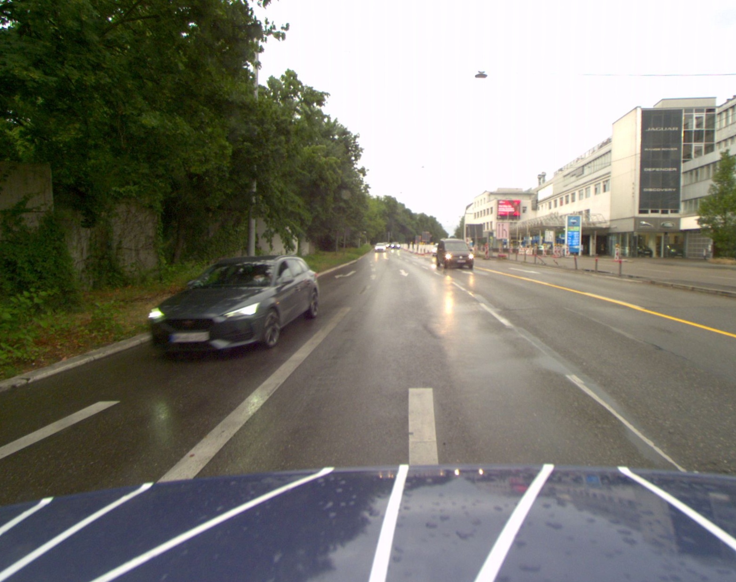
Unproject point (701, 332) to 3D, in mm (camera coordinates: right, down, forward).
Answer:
(5900, 730, 7127)

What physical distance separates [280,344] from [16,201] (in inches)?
245

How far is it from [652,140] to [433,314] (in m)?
55.1

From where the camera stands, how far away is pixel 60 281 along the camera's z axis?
31.0ft

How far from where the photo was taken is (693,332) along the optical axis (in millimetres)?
7201

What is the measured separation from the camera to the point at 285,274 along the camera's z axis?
28.0 feet

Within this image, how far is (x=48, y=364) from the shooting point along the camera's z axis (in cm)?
696

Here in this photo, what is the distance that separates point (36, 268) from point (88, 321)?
1.98m

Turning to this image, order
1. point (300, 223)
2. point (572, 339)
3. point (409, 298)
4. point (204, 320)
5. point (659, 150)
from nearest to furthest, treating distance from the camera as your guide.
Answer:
point (204, 320) < point (572, 339) < point (409, 298) < point (300, 223) < point (659, 150)

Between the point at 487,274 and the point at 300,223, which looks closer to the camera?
the point at 487,274

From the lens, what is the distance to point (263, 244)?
26.9 metres

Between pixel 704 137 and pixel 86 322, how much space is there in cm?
6387

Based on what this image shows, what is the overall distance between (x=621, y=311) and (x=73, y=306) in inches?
486

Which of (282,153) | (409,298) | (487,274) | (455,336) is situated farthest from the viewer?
(487,274)

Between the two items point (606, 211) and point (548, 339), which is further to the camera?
point (606, 211)

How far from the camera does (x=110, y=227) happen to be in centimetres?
1335

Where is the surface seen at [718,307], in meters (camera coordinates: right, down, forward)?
(8.63, 0.41, 9.83)

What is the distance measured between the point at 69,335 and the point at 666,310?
1203 centimetres

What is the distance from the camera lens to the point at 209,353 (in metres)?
6.27

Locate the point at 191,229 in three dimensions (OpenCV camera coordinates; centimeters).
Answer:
(-728, -264, 1848)

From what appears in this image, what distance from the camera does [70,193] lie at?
12346 mm

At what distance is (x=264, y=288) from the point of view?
27.6 feet

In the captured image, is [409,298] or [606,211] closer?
[409,298]
